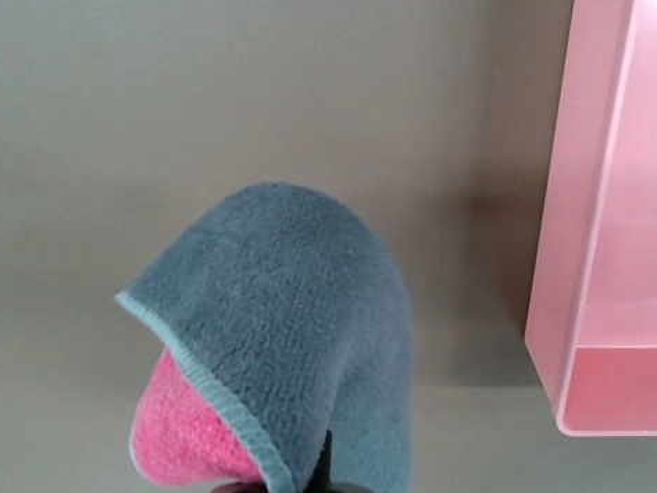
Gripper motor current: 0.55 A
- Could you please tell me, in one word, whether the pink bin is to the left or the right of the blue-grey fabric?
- Right
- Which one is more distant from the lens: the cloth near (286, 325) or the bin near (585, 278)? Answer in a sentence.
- It's the bin.
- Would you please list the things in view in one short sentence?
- There is a blue-grey cloth, a bright pink cloth, a pink bin, part of a gripper and a plain grey surface.
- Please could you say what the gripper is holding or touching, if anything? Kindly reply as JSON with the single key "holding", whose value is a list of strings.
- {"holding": ["blue-grey cloth", "bright pink cloth"]}
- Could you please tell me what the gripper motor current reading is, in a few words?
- It is 0.55 A.
